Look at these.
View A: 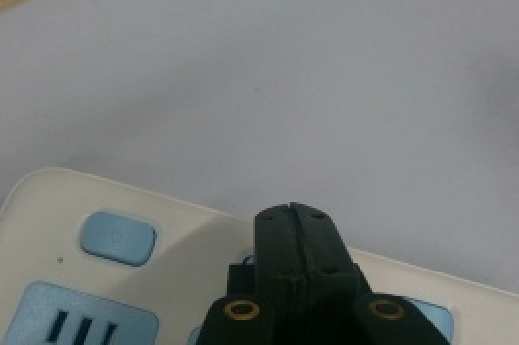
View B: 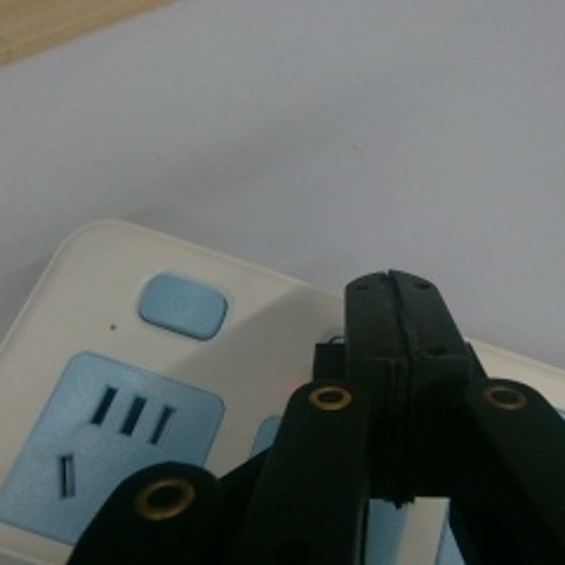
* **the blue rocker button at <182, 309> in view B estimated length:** 1.9 cm
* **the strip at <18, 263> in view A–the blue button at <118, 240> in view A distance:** 2.5 cm
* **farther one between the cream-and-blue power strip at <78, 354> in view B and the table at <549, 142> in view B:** The table
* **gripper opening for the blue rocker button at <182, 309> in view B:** 1.2 cm
